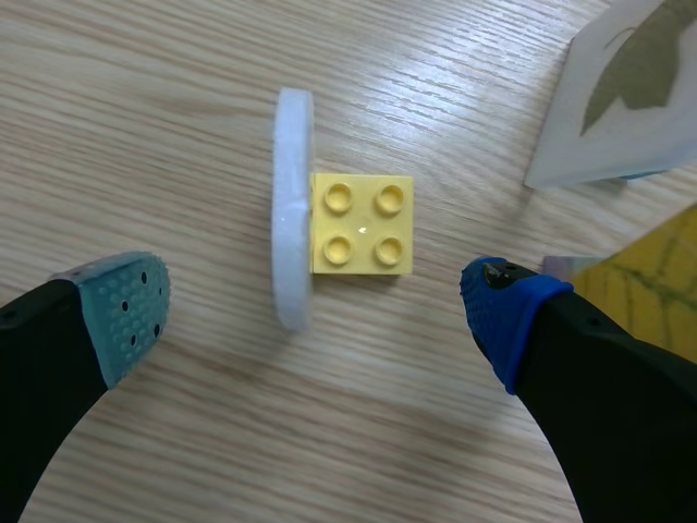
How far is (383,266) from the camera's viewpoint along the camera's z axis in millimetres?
144

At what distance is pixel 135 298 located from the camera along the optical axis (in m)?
0.108

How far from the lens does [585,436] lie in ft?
0.261

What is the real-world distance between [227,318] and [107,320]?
65 millimetres

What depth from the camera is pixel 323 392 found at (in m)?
0.163

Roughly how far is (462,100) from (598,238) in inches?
2.96

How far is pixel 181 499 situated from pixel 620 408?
15.9 cm

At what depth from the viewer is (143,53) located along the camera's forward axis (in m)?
0.158

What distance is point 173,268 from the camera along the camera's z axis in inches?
6.31

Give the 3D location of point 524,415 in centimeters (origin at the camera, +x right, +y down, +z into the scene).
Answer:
(6.6, 6.1, 16.6)

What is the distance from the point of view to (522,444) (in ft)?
0.544

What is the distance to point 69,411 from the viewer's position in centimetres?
8.9

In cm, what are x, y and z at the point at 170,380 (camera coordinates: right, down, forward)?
(-7.0, 4.6, 16.1)

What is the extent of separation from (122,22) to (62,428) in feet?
0.477
